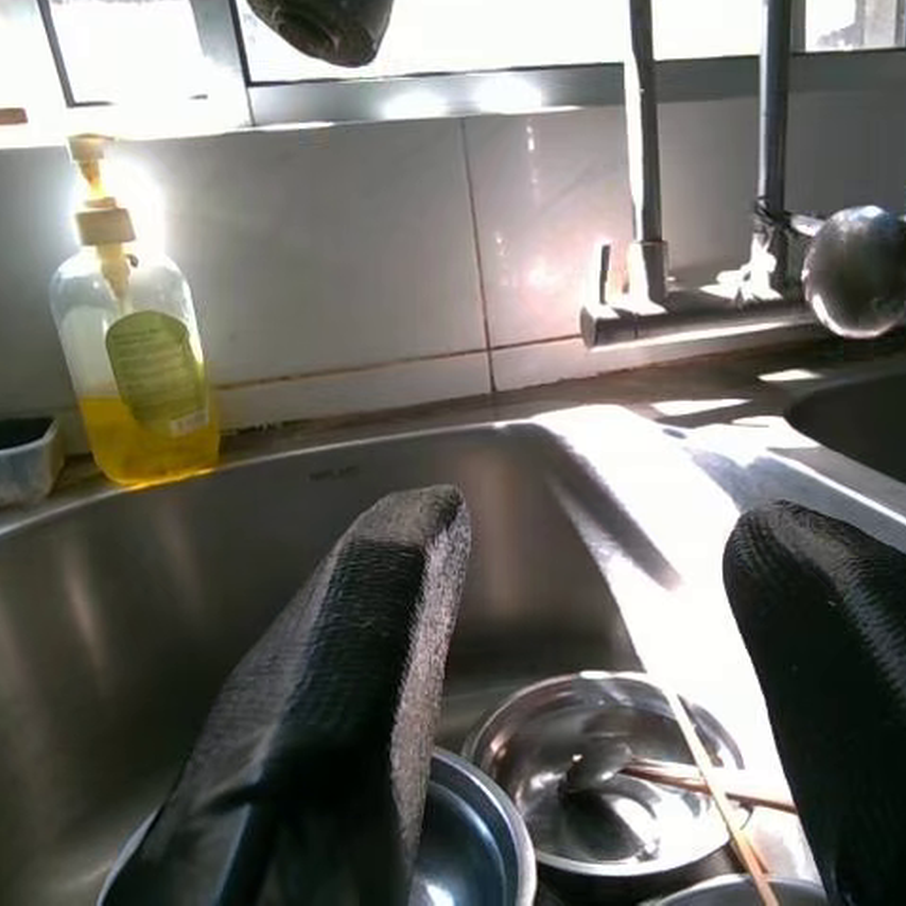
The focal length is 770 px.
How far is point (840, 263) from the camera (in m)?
0.376
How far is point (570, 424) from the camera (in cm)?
49.3
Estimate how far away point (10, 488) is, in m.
0.409
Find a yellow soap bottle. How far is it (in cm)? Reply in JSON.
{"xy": [118, 296], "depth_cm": 41.4}
